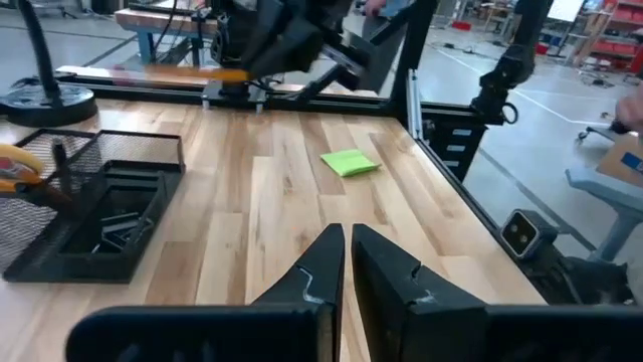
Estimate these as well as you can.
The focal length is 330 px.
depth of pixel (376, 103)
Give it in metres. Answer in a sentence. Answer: I'd say 0.777 meters.
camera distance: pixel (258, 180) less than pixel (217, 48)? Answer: yes
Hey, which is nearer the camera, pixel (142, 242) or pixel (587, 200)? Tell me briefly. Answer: pixel (142, 242)
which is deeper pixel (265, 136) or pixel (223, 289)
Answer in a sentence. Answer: Pixel (265, 136) is further away.
